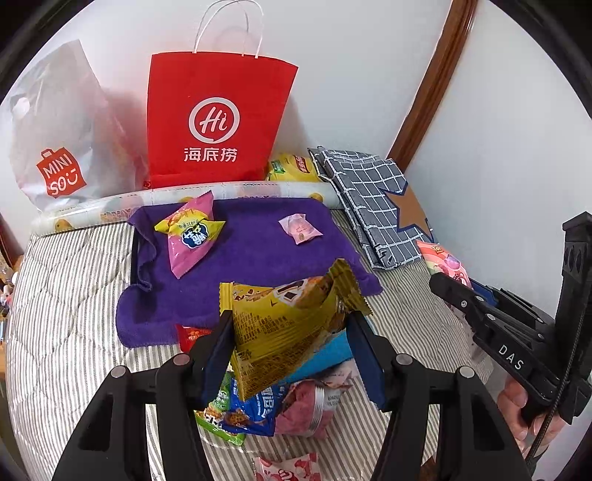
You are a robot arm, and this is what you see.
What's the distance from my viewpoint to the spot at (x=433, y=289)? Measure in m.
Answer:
0.159 meters.
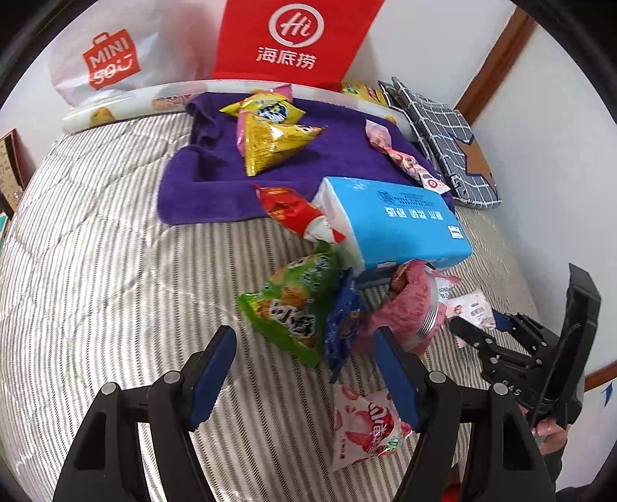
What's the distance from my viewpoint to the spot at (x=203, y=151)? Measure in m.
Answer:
0.191 meters.
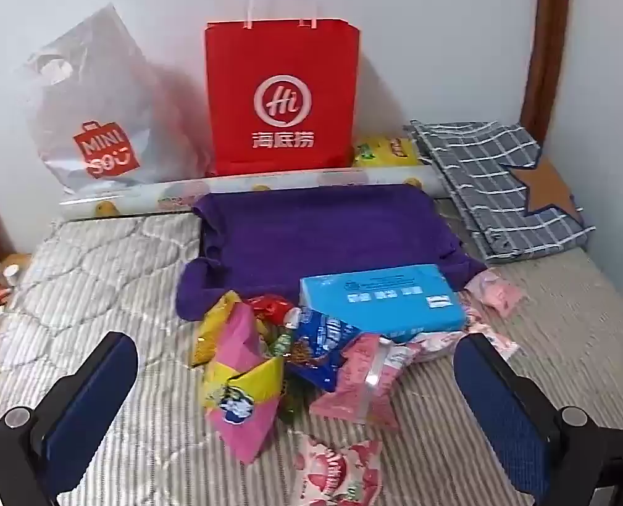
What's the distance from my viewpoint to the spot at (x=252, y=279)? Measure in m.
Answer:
0.458 meters.
